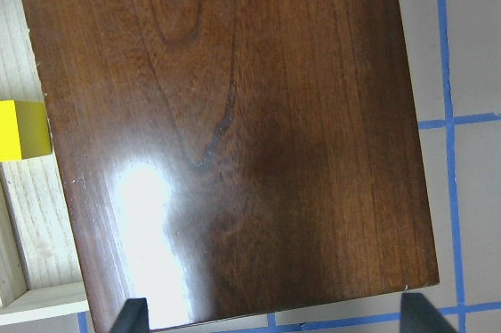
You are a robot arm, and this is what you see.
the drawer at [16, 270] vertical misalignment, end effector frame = Down 0.07 m
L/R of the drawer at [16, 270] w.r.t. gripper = Left
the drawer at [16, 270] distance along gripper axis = 0.22 m
